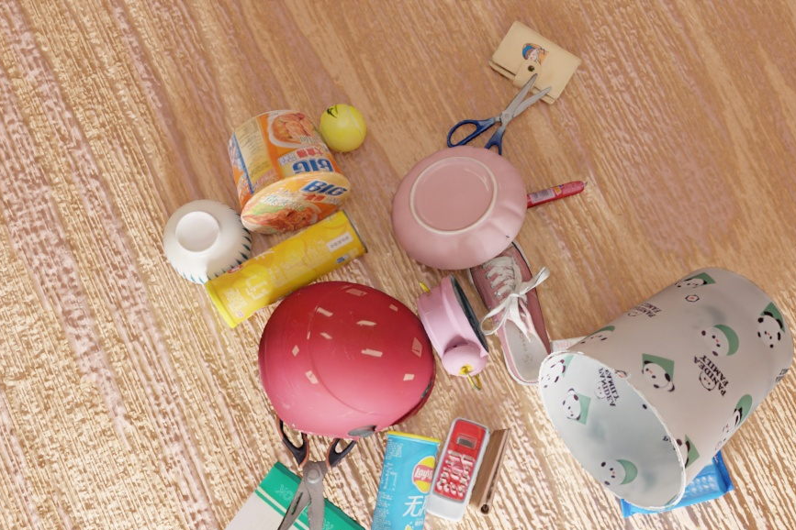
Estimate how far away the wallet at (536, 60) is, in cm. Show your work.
Edges: (499, 44), (566, 85)
Physical size across the line of sight ≈ 11.5 cm
Size in the image = sqrt((566 - 499)^2 + (85 - 44)^2) = 79 px
Focal length ≈ 840 px
Depth = focal length * physical size / size in the image = 840 * 11.5 / 79 = 122.3 cm
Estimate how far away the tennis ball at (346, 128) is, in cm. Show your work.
Edges: (343, 103), (343, 153)
Physical size across the line of sight ≈ 6.9 cm
Size in the image = 153 - 103 = 50 px
Depth = focal length * physical size / size in the image = 840 * 6.9 / 50 = 115.9 cm
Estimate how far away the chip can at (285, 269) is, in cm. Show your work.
Edges: (215, 307), (355, 228)
Physical size across the line of sight ≈ 21.7 cm
Size in the image = sqrt((355 - 215)^2 + (307 - 228)^2) = 161 px
Depth = focal length * physical size / size in the image = 840 * 21.7 / 161 = 113.2 cm
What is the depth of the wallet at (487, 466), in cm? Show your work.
Edges: (501, 428), (479, 513)
Physical size across the line of sight ≈ 11.4 cm
Size in the image = sqrt((501 - 479)^2 + (513 - 428)^2) = 88 px
Depth = focal length * physical size / size in the image = 840 * 11.4 / 88 = 108.8 cm
